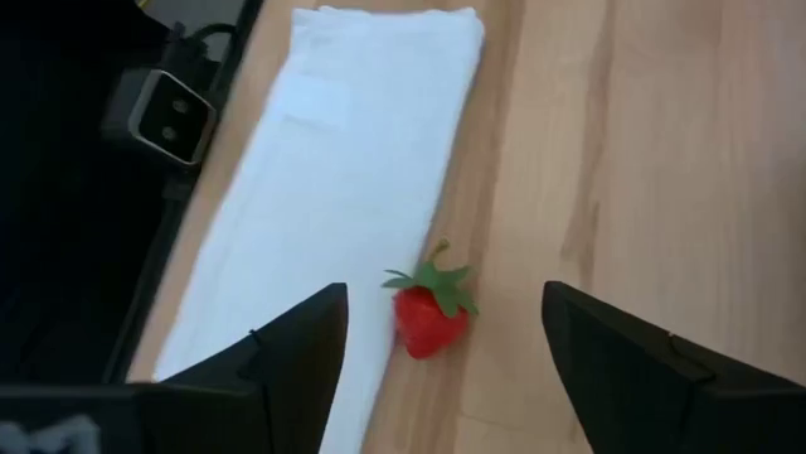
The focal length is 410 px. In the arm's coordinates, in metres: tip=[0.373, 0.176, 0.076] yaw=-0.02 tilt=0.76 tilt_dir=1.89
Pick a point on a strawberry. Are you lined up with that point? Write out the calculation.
Strawberry: pixel (430, 310)
Going straight down, the gripper lands at: (485, 330)
Error right in the image ~ -0.018 m
Error up in the image ~ 0.006 m
Image right, in the arm's axes = (cos(yaw), sin(yaw)) = (cos(-0.02), sin(-0.02)) = (1.000, -0.020)
Image up, in the arm's axes = (-sin(yaw), cos(yaw)) = (0.020, 1.000)
Move = error right * image right + error up * image up = -0.018 * (1.000, -0.020) + 0.006 * (0.020, 1.000) = (-0.018, 0.006) m
Goal = tip + move = (0.373, 0.176) + (-0.018, 0.006) = (0.355, 0.182) m
Length of the move = sqrt((-0.018)**2 + 0.006**2) = 0.019 m
Lined up (within 0.02 m)? 0.019 < 0.02, so yes
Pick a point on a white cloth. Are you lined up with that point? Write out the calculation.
White cloth: pixel (330, 164)
Going straight down, the gripper lands at: (485, 330)
Error right in the image ~ -0.077 m
Error up in the image ~ 0.089 m
Image right, in the arm's axes = (cos(yaw), sin(yaw)) = (cos(-0.02), sin(-0.02)) = (1.000, -0.020)
Image up, in the arm's axes = (-sin(yaw), cos(yaw)) = (0.020, 1.000)
Move = error right * image right + error up * image up = -0.077 * (1.000, -0.020) + 0.089 * (0.020, 1.000) = (-0.075, 0.091) m
Goal = tip + move = (0.373, 0.176) + (-0.075, 0.091) = (0.298, 0.267) m
Length of the move = sqrt((-0.075)**2 + 0.091**2) = 0.118 m
Lined up (within 0.02 m)? 0.118 >= 0.02, so no
